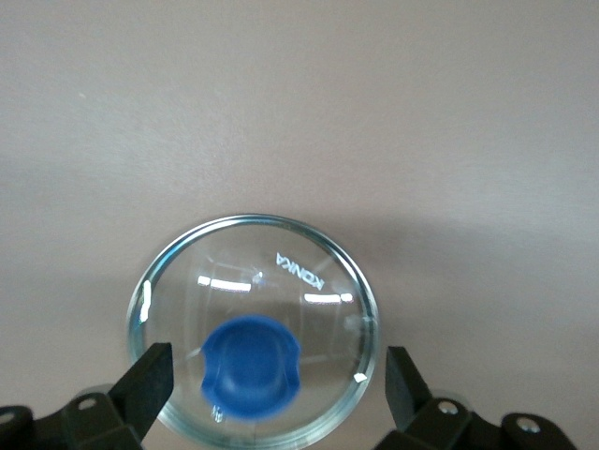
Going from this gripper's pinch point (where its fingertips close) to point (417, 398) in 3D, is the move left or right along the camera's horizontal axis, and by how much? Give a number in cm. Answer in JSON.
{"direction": "right", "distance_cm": 4.7}

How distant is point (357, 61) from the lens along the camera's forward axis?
0.243m

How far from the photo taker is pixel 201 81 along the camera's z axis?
23.6 centimetres

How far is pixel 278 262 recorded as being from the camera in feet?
0.824

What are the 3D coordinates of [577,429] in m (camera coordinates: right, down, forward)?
(0.214, 0.156, 0.281)

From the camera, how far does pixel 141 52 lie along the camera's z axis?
9.13 inches

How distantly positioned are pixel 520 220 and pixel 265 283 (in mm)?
190

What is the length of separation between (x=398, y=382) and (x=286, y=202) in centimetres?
14.6

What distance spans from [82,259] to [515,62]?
326mm

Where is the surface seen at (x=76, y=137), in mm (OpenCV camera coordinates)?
(-147, -60, 234)

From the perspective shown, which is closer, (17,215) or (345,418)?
(17,215)

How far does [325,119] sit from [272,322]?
13.7 cm

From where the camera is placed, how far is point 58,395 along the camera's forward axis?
0.249 metres

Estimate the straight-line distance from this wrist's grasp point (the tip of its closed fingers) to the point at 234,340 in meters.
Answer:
0.046

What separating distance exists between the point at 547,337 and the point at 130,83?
34.7 cm

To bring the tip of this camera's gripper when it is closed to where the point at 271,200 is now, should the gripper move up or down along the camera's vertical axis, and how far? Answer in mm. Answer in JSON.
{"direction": "up", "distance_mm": 82}

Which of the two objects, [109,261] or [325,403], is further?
[325,403]

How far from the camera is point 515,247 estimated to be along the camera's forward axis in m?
0.263

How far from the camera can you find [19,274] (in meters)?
0.240

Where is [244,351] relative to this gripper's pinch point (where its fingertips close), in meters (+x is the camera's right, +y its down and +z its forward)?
(-0.022, 0.005, 0.036)

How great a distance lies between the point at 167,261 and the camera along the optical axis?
0.246 m

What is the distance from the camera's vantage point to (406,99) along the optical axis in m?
0.247

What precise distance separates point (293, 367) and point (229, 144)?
0.146 metres

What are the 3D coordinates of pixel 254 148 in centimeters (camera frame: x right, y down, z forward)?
(-3.2, -5.4, 24.3)
